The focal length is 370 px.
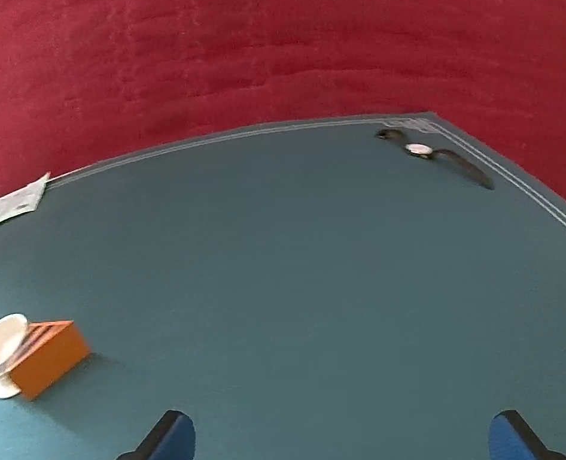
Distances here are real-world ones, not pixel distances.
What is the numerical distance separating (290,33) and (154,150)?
0.256 m

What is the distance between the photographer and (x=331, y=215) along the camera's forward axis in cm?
31.1

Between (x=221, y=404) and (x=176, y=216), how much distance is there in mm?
207

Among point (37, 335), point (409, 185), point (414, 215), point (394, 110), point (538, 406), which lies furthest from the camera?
point (394, 110)

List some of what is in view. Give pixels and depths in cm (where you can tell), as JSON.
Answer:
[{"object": "wristwatch", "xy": [432, 156], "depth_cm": 40.7}, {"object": "paper tag", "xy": [11, 207]}, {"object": "white tape roll", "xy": [5, 354]}, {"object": "orange block", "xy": [49, 360], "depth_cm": 18.4}]

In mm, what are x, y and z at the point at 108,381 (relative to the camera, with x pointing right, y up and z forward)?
(-107, -82, 188)

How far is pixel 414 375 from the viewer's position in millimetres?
171

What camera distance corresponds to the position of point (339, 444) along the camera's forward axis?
0.473ft

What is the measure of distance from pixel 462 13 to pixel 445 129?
22.5 centimetres

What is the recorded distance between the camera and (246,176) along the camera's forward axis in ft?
1.283

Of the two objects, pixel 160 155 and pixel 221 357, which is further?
pixel 160 155

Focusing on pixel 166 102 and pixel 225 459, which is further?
pixel 166 102

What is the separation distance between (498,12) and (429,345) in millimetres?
619

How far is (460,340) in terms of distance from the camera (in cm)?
18.6

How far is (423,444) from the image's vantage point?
0.138 m

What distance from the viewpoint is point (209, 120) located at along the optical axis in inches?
21.30

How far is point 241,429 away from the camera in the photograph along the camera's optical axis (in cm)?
15.7

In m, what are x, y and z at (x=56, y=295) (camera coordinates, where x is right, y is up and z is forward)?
(-0.191, -0.042, 0.263)
